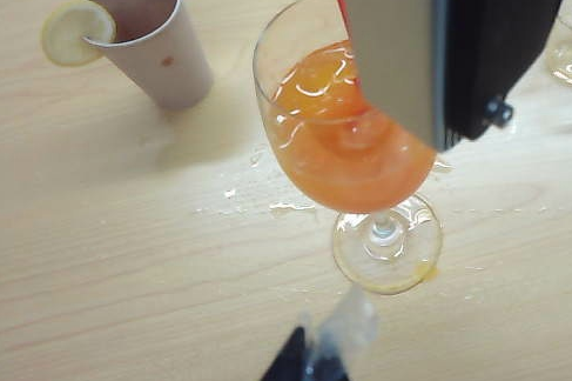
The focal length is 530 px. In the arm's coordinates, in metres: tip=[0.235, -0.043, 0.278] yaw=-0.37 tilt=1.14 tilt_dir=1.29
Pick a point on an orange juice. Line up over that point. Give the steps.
Orange juice: pixel (352, 140)
Where the gripper would land: below the picture
Gap right in the picture ≈ -0.008 m
Gap up in the picture ≈ 0.091 m
Picture right, in the arm's axes = (cos(yaw), sin(yaw)) = (cos(-0.37), sin(-0.37)) = (0.932, -0.362)
Picture up, in the arm's axes = (-sin(yaw), cos(yaw)) = (0.362, 0.932)
Move = gap right × picture right + gap up × picture up = -0.008 × (0.932, -0.362) + 0.091 × (0.362, 0.932) = (0.025, 0.088) m
Target = tip + move = (0.235, -0.043) + (0.025, 0.088) = (0.260, 0.045) m
Length of the move = √(0.025² + 0.088²) = 0.091 m
Lined up before the move (within 0.02 m)? 0.091 ≥ 0.02, so no
